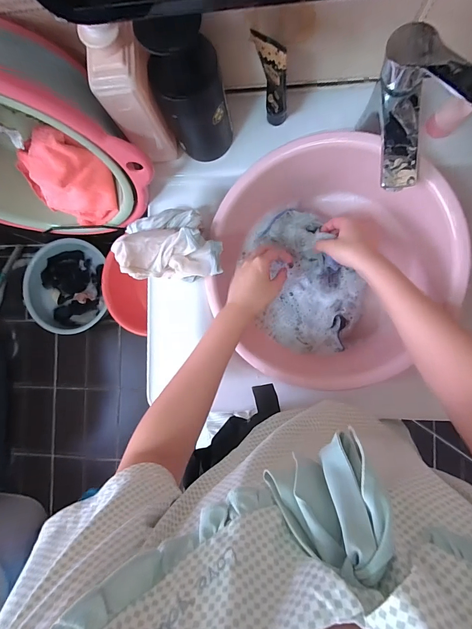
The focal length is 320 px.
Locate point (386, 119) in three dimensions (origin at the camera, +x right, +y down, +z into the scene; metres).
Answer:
(0.174, -0.226, 0.371)

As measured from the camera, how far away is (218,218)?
19.59 inches

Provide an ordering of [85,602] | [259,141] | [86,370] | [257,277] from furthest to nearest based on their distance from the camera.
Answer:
[86,370] → [259,141] → [257,277] → [85,602]

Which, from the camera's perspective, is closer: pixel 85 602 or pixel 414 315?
pixel 85 602

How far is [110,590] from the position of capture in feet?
0.560

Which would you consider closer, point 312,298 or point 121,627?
point 121,627

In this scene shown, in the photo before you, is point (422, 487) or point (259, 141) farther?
point (259, 141)

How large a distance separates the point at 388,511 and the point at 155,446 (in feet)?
0.753

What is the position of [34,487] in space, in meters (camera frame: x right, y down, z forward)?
(-1.020, 0.877, 1.623)

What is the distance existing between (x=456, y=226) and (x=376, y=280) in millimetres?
107

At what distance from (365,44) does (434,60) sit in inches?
4.90

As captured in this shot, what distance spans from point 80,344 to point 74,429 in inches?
15.35

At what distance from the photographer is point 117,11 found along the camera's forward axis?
26.2cm

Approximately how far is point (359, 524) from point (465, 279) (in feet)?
1.066

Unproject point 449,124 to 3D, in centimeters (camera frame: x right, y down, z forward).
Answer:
(28.4, -25.2, 42.7)

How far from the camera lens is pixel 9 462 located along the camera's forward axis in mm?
1504

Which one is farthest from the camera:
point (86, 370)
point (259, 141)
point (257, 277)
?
point (86, 370)

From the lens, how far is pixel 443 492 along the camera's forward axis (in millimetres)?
222

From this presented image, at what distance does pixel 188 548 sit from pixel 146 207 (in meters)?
0.480

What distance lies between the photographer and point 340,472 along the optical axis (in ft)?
0.714

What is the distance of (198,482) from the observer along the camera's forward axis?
307 millimetres

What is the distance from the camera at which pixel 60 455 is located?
1479mm

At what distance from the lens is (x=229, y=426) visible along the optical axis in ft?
1.431
